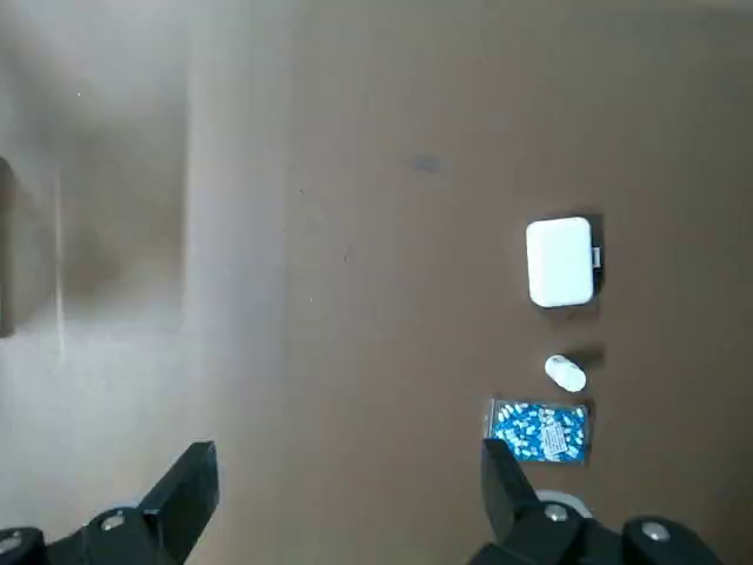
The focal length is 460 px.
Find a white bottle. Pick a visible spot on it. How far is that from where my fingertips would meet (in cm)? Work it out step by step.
Where the fingertips would meet: pixel (353, 444), depth ≈ 15.6 cm
White bottle: pixel (566, 373), depth ≈ 56.8 cm
Forward = object depth − fingertip depth = 56.8 − 15.6 = 41.2 cm
Right of the fingertips ≈ 24.4 cm
Down from the fingertips ≈ 5.7 cm
Total distance = √(forward² + right² + down²) = √(41.2² + 24.4² + 5.7²) = 48.2 cm
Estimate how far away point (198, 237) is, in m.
0.59
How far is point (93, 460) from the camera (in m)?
0.62
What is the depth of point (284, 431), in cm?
62.0
